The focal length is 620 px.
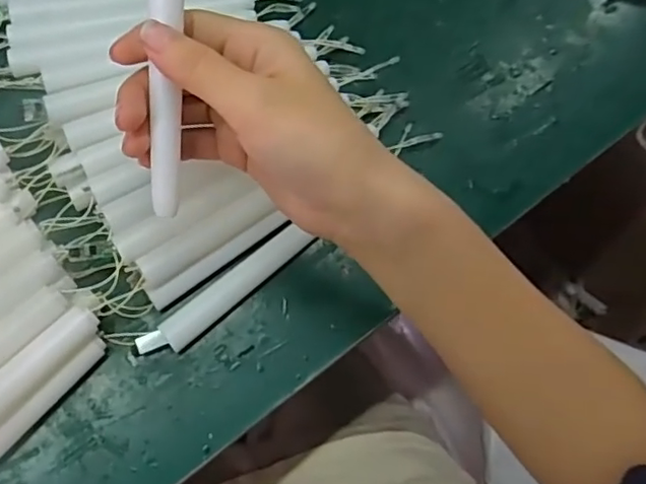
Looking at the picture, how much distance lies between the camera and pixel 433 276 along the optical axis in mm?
267

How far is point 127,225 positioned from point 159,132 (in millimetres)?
78

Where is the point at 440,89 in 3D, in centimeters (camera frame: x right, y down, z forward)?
(6.7, -9.1, 38.0)

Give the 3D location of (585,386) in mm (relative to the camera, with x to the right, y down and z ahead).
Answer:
(111, 62, 294)

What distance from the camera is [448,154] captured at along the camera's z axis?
36.9 centimetres

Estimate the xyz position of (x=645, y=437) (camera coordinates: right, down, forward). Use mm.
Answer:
(137, 85, 300)

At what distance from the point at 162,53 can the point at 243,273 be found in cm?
13.5

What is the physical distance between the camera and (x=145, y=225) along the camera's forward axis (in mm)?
310

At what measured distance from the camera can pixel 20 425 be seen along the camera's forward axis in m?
0.287

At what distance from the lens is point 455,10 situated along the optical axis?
397mm

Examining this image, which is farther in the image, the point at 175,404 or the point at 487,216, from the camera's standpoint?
the point at 487,216

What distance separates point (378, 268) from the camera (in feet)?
0.881

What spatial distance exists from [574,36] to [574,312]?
0.808 meters

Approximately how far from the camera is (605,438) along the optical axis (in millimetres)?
294

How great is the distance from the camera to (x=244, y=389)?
320 mm

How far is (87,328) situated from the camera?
294 millimetres

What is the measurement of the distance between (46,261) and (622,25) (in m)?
0.366

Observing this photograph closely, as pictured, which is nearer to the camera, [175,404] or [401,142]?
[175,404]

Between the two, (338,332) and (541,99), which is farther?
(541,99)

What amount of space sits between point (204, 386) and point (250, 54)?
171mm

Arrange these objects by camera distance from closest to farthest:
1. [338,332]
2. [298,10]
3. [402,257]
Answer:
[402,257] → [338,332] → [298,10]

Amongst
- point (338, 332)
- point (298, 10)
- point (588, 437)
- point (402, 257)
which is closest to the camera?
point (402, 257)
